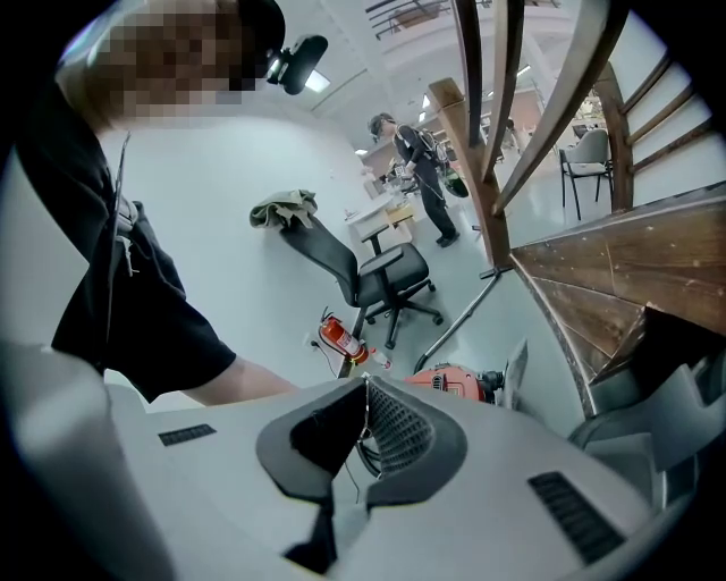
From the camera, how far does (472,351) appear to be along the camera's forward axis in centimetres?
85.7

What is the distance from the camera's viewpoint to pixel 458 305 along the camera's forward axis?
1145 millimetres

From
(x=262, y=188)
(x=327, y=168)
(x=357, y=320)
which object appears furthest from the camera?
(x=327, y=168)

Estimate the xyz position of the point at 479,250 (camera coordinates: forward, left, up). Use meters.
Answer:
(1.436, -1.089, 0.377)

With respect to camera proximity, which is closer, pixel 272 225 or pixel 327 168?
pixel 272 225

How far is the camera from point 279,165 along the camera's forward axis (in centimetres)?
122.6

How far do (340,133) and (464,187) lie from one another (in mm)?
2933

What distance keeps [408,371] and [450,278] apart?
0.870 metres

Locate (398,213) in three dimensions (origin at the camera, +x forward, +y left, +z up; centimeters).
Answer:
(152.9, -32.0, 72.0)

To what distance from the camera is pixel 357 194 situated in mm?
2411

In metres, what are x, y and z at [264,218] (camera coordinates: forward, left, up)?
(0.808, 0.539, 0.385)

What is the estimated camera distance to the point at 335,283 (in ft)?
4.611

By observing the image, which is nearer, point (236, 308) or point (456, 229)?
point (236, 308)

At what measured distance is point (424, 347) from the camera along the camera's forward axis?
3.476ft

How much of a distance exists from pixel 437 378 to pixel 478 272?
114.8 cm

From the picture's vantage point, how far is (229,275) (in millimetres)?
747

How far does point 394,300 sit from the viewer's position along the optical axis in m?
1.000

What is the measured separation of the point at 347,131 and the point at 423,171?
3.149 meters

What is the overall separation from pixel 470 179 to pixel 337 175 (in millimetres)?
1807

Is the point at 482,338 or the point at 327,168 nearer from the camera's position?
the point at 482,338

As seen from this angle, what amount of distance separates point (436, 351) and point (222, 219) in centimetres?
149.0

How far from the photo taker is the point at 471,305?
1.045 m

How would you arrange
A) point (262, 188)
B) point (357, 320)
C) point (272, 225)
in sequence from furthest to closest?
point (357, 320), point (262, 188), point (272, 225)
